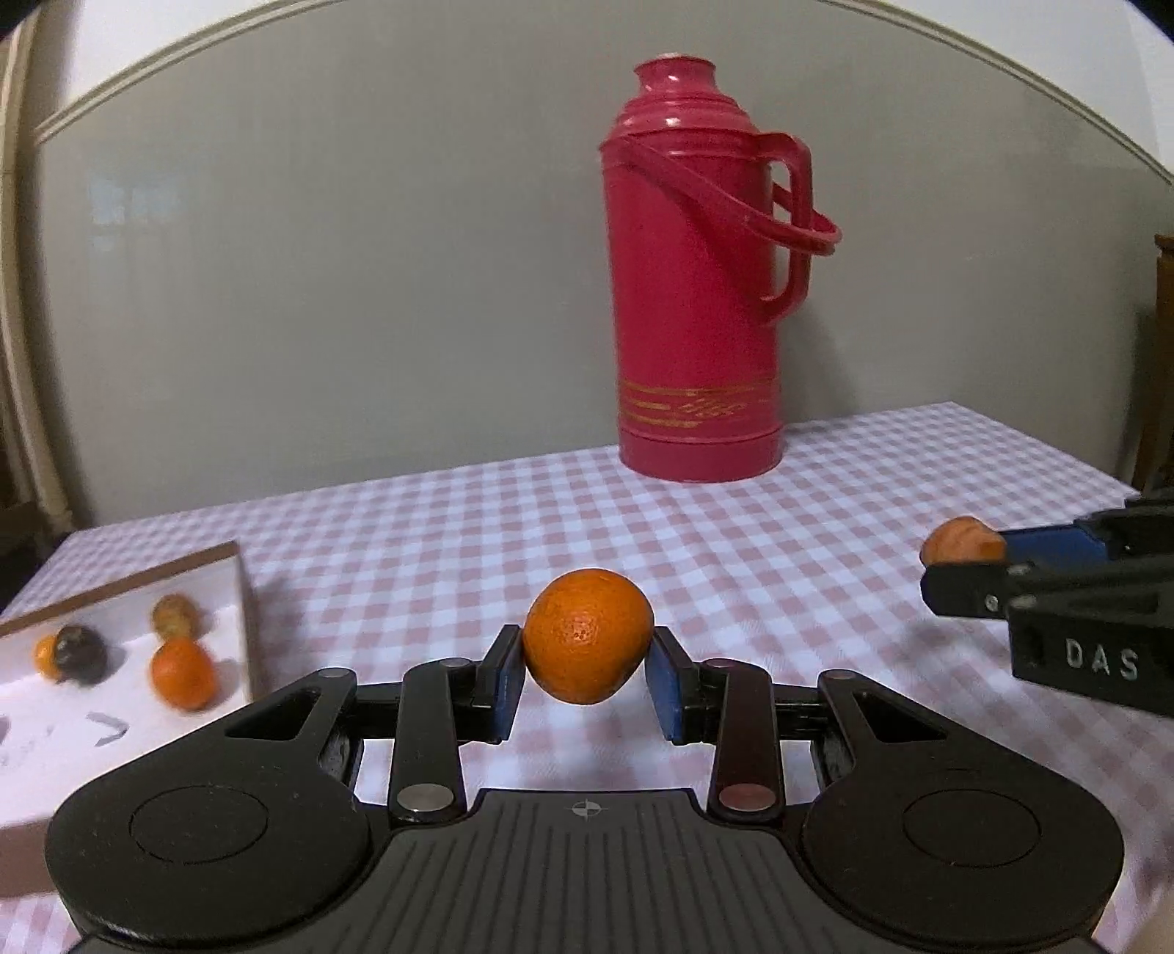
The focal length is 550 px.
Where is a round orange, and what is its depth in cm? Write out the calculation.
Position in the image: (589, 635)
Edges: (537, 683), (635, 586)
Span in the image = sqrt((635 - 537)^2 + (683 - 586)^2) = 138 px
Actual span ≈ 3.6 cm
Distance from the camera = focal length * actual span / span in the image = 550 * 3.6 / 138 = 14.3 cm
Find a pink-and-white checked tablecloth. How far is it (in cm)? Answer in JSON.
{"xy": [734, 544], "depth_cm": 35.1}
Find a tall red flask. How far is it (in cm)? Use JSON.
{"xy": [698, 294], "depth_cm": 38.4}
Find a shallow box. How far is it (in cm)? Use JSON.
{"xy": [246, 632], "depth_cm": 23.4}
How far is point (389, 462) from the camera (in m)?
0.546
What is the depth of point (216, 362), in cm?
46.8
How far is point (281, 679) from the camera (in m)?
0.252
